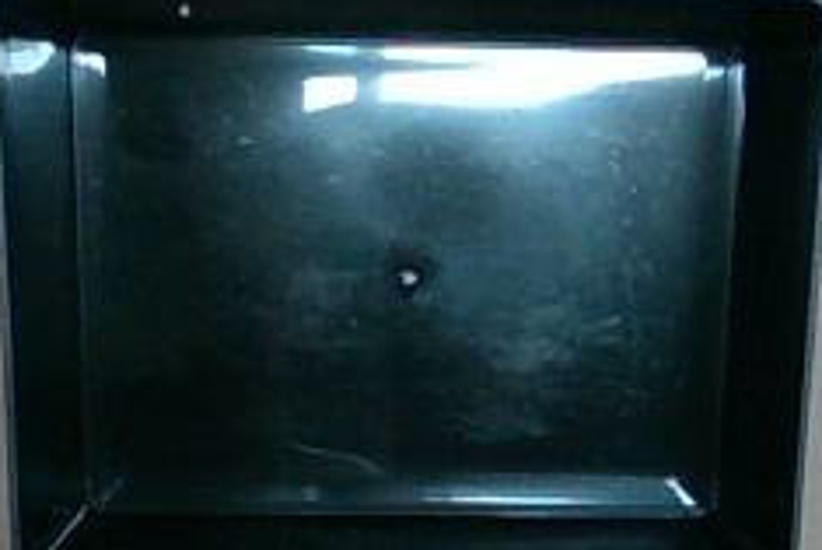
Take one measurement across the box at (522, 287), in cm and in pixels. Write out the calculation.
Real size ≈ 33.4 cm
Endpoints: (3, 285), (815, 289)
Size in the image = sqrt((815 - 3)^2 + (289 - 285)^2) = 812 px
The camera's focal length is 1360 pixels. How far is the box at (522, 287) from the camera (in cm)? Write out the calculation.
Depth = focal length * real size / size in the image = 1360 * 33.4 / 812 = 55.9 cm
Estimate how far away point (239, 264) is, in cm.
62.1
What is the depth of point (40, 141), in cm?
57.1
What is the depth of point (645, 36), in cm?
59.3
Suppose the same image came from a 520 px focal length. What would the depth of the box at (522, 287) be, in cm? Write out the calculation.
Depth = focal length * real size / size in the image = 520 * 33.4 / 812 = 21.4 cm
